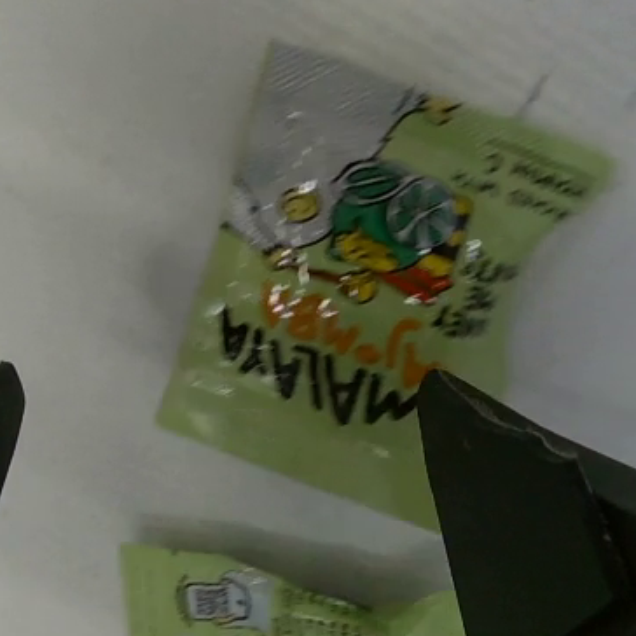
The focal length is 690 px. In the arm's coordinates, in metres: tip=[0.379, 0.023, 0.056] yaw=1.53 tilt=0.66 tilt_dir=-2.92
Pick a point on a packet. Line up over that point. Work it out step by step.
Packet: at (392, 208)
Spot straight below the gripper: (250, 335)
Gap right in the image ≈ 0.036 m
Gap up in the image ≈ 0.035 m
Image right, in the arm's axes = (cos(yaw), sin(yaw)) = (cos(1.53), sin(1.53)) = (0.041, 0.999)
Image up, in the arm's axes = (-sin(yaw), cos(yaw)) = (-0.999, 0.041)
Move = gap right · image right + gap up · image up = 0.036 · (0.041, 0.999) + 0.035 · (-0.999, 0.041) = (-0.033, 0.037) m
New position = tip + move = (0.379, 0.023) + (-0.033, 0.037) = (0.346, 0.060) m
Length of the move = √((-0.033)² + 0.037²) = 0.050 m
Lined up before moving (within 0.02 m)? 0.050 ≥ 0.02, so no
